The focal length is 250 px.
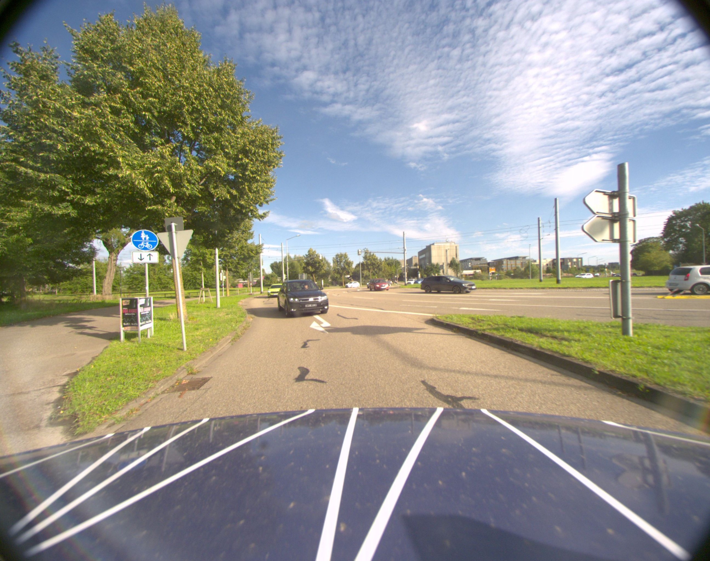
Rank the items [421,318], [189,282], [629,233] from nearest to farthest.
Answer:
[629,233] < [421,318] < [189,282]

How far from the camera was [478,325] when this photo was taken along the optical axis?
7249 mm

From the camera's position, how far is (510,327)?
21.5 ft

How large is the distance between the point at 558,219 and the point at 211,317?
31.2m

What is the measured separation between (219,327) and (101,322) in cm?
711

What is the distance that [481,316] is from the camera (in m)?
9.70

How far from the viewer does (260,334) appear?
27.3 feet

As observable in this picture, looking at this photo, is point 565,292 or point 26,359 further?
point 565,292

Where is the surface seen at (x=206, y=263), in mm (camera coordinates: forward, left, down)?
(18677, 11195, -1494)

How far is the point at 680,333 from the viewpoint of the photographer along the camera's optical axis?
5604mm

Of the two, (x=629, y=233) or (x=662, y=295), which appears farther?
(x=662, y=295)

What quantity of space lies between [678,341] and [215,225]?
15142 millimetres

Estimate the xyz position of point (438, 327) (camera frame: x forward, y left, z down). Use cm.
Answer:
(767, -252, 136)

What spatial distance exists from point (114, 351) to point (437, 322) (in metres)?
8.97

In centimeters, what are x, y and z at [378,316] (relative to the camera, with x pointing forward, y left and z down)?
(1058, -92, 142)

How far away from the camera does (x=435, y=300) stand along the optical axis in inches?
623

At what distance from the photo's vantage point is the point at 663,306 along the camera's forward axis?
9912 millimetres

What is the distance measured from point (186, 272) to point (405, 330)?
72754mm

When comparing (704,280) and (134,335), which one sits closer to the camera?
(134,335)

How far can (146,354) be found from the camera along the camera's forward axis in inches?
234

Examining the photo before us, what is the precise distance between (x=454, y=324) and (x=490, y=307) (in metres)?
5.55

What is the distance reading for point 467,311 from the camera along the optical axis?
423 inches

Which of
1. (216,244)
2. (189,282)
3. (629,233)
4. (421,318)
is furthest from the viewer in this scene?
(189,282)
